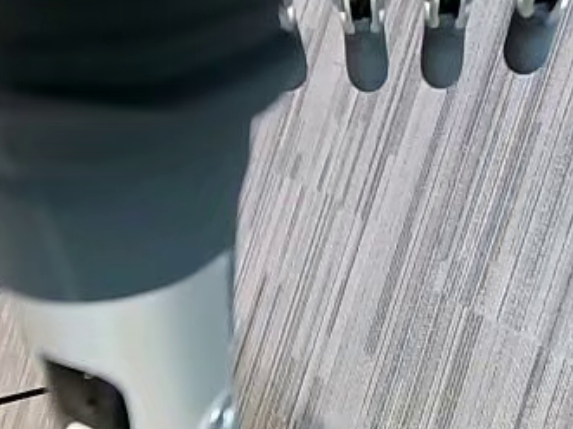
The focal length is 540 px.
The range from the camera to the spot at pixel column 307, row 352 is 1.033 m.
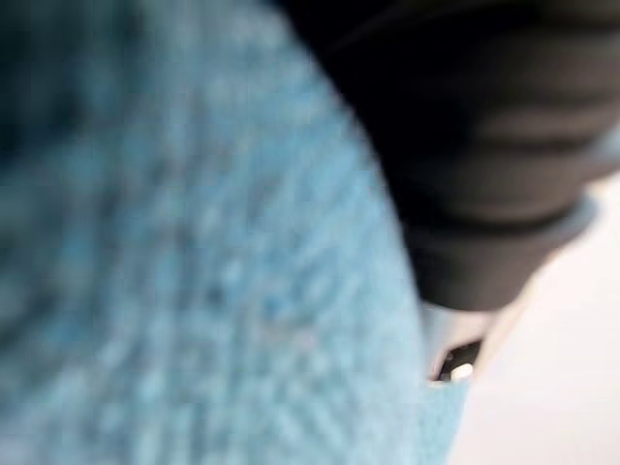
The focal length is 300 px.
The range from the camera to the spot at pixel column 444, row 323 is 0.113 m.
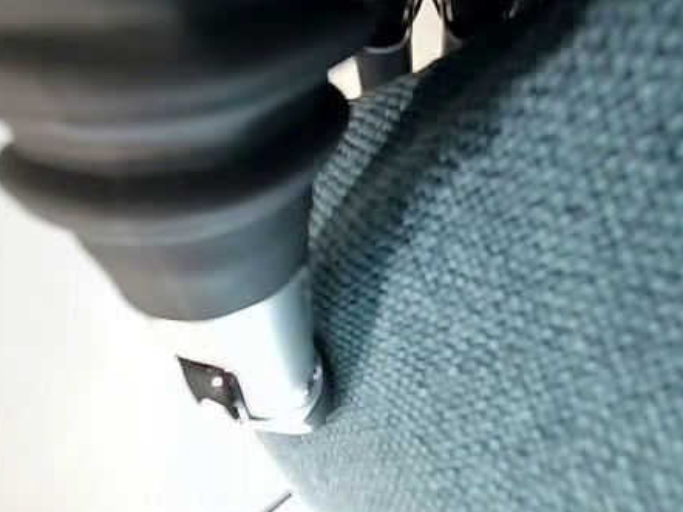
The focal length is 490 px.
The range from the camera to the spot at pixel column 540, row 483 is 0.129 m.
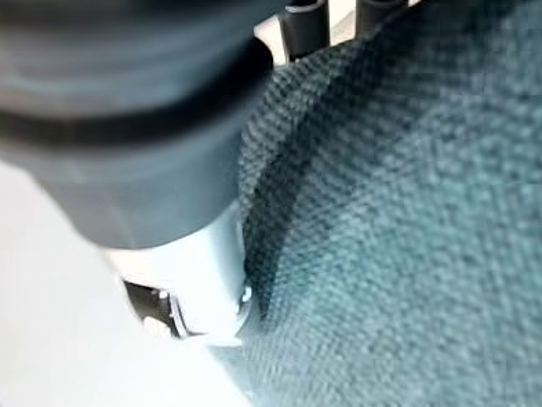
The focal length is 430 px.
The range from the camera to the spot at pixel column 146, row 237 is 0.073 m.
